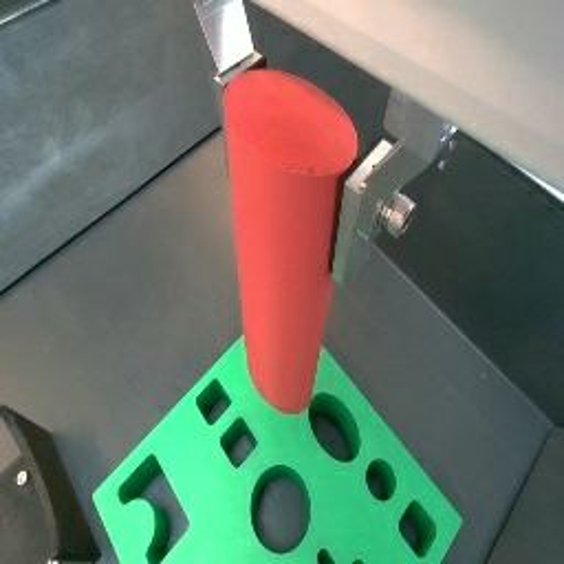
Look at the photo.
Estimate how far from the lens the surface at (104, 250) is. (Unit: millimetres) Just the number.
470
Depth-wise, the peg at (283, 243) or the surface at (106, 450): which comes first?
peg at (283, 243)
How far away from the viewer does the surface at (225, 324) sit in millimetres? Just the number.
422
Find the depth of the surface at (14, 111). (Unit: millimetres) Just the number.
421
